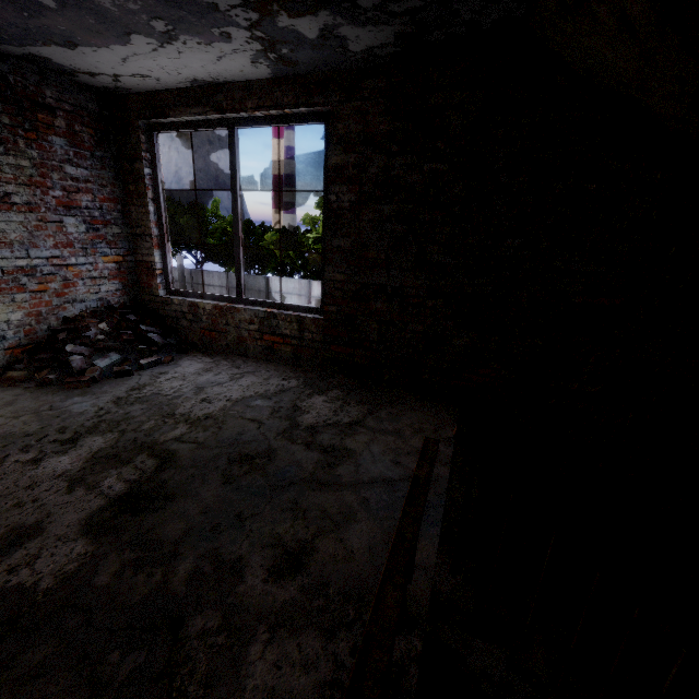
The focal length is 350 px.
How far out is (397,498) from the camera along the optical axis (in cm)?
236

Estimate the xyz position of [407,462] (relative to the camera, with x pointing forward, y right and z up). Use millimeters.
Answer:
(2746, 459, -888)

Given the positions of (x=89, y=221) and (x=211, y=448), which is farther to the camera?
(x=89, y=221)

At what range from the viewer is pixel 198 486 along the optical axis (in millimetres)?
2379

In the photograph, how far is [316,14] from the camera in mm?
2576

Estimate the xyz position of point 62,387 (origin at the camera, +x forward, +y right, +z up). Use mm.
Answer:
(3695, -3031, -398)

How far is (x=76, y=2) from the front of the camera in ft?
8.46

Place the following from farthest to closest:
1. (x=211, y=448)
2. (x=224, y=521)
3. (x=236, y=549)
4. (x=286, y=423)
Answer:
1. (x=286, y=423)
2. (x=211, y=448)
3. (x=224, y=521)
4. (x=236, y=549)

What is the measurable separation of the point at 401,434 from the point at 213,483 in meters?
1.59

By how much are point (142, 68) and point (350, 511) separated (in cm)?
469

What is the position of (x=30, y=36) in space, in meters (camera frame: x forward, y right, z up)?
(3.09, -2.83, 2.77)

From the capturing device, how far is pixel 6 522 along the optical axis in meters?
2.02

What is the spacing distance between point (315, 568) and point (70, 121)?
5326 millimetres

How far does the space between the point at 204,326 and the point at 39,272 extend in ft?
6.05

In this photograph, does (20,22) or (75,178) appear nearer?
(20,22)

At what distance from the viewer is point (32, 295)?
155 inches

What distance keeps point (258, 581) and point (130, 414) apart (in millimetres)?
2226

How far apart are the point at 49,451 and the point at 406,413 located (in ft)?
9.79

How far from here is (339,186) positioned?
3.74m

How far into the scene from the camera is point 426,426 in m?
3.29

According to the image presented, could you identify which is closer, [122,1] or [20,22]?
[122,1]

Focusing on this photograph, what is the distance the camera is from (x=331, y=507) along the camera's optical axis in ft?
7.41

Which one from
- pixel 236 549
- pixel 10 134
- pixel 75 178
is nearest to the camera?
pixel 236 549
